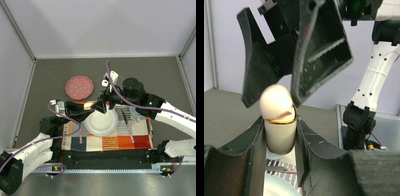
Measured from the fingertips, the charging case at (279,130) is 39 millimeters away.
